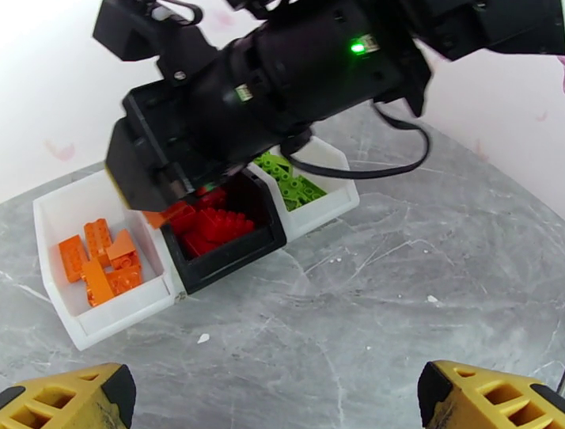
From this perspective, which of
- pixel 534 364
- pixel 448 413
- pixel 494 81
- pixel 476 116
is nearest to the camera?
pixel 448 413

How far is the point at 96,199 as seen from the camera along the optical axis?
353 mm

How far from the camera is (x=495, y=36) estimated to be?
0.266 feet

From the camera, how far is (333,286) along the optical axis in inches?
13.69

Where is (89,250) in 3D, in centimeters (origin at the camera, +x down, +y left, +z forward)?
(4.1, 22.4, 33.3)

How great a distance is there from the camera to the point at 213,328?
0.300 m

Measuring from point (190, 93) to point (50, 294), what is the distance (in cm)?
21.4

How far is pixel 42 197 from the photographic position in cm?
30.5

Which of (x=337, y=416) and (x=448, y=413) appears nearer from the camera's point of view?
(x=448, y=413)

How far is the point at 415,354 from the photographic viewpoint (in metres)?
0.285

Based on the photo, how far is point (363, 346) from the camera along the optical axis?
29.3 cm

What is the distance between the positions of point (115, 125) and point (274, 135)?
0.093 metres

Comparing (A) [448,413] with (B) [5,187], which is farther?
(B) [5,187]

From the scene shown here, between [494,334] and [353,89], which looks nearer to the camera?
[353,89]

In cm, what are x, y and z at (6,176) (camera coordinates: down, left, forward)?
(-7.1, 48.4, 41.6)

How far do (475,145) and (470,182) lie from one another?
0.211 metres

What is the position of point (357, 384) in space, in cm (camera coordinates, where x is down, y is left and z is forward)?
(15.1, -6.8, 26.2)

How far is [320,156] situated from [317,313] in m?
0.205

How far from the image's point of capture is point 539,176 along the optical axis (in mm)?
556

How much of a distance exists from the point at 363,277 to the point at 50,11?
1.945ft

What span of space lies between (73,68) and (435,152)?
68.6 cm

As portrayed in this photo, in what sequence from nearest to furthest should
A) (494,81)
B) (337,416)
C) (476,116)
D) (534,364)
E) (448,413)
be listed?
(448,413)
(337,416)
(534,364)
(494,81)
(476,116)

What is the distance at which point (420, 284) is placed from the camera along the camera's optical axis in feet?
1.159
